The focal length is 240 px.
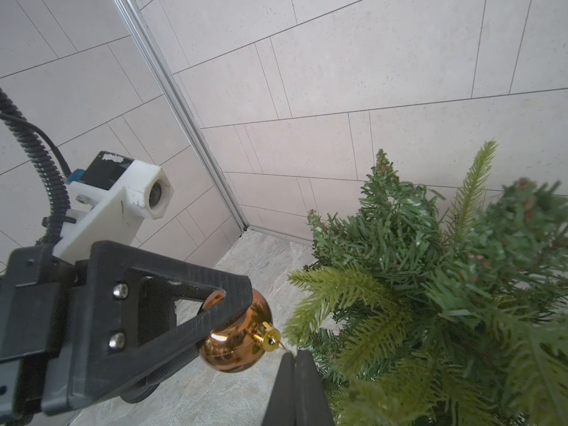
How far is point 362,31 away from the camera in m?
0.34

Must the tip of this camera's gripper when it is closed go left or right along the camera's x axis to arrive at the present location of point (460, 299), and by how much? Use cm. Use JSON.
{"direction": "right", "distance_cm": 7.6}

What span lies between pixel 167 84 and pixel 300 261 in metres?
0.55

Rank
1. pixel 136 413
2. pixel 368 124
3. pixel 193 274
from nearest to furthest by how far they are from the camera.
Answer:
pixel 193 274 < pixel 368 124 < pixel 136 413

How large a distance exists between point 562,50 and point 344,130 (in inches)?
10.49

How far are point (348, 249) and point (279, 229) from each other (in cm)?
65.1

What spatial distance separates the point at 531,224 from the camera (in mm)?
84

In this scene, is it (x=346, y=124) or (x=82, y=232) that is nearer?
(x=82, y=232)

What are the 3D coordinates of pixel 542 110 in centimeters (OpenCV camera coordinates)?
(30.5, -11.2, 27.4)

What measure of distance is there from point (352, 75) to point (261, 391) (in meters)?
0.54

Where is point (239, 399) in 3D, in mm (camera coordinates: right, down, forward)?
(-86, 335, 446)

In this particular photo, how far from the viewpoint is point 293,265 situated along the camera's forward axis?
2.131 ft

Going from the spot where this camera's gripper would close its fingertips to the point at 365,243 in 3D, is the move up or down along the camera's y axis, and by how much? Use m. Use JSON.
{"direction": "up", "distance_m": 0.038}

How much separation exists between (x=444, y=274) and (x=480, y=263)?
1.5 centimetres

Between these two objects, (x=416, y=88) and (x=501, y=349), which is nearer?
(x=501, y=349)

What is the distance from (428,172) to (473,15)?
19.3 cm

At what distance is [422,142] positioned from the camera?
14.67 inches

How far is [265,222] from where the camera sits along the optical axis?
809 mm

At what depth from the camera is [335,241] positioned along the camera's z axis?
133 millimetres

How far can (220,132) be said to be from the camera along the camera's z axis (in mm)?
657

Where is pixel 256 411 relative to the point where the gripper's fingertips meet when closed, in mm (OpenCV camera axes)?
(-54, 283, 328)

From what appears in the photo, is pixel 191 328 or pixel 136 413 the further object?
pixel 136 413

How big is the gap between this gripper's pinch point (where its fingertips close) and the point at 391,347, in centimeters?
7.2

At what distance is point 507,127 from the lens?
0.30m

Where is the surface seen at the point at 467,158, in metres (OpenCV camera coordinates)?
(0.275, -0.075, 0.349)

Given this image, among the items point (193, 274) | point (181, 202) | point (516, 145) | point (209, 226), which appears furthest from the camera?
point (209, 226)

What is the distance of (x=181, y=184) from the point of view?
719 mm
